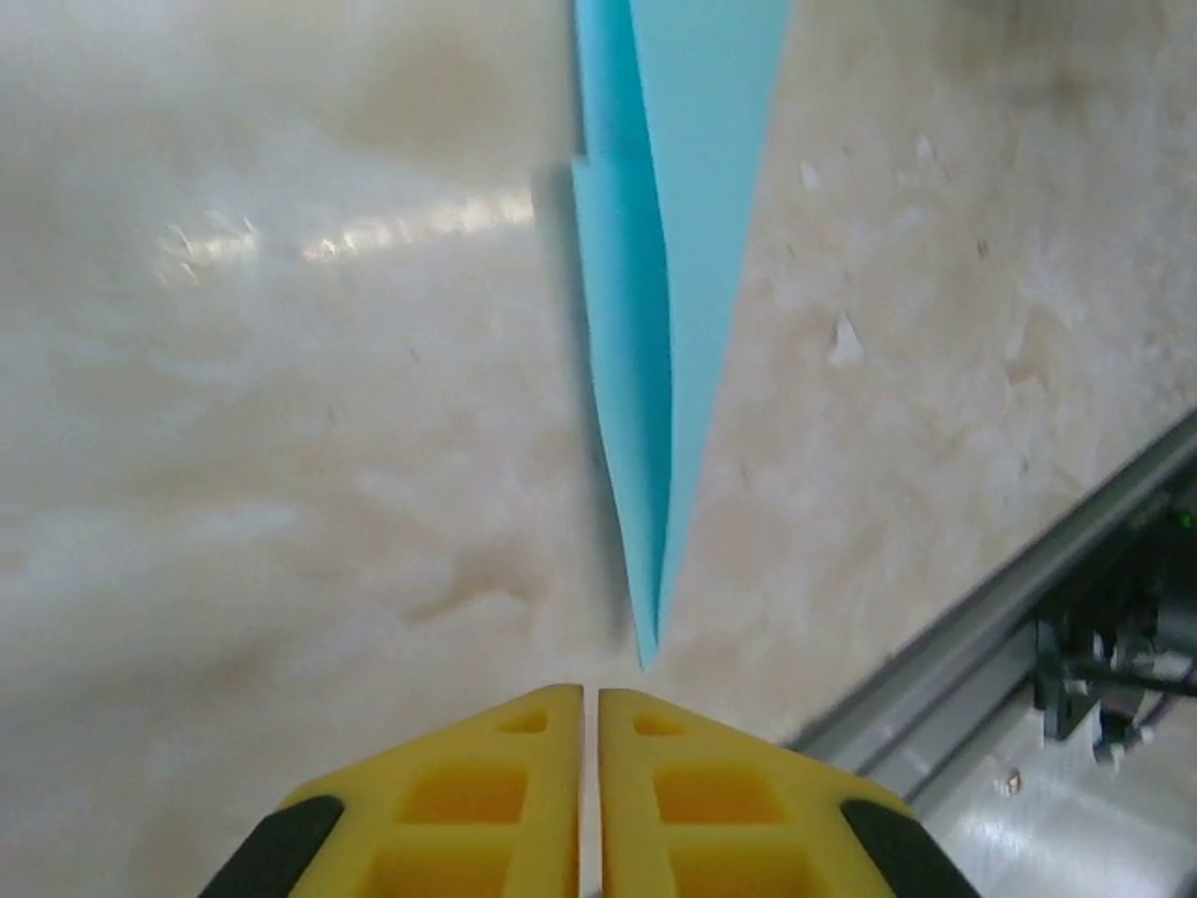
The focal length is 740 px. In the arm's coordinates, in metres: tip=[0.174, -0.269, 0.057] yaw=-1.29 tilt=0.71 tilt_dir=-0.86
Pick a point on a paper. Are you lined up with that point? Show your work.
Paper: at (679, 75)
Going straight down, the gripper lands at: (433, 614)
Gap right in the image ≈ 0.051 m
Gap up in the image ≈ 0.096 m
Image right, in the arm's axes = (cos(yaw), sin(yaw)) = (cos(-1.29), sin(-1.29)) = (0.277, -0.961)
Image up, in the arm's axes = (-sin(yaw), cos(yaw)) = (0.961, 0.277)
Move = gap right × image right + gap up × image up = 0.051 × (0.277, -0.961) + 0.096 × (0.961, 0.277) = (0.106, -0.022) m
New position = tip + move = (0.174, -0.269) + (0.106, -0.022) = (0.280, -0.291) m
Distance to move = √(0.106² + (-0.022)²) = 0.108 m
Lined up (within 0.02 m)? 0.108 ≥ 0.02, so no
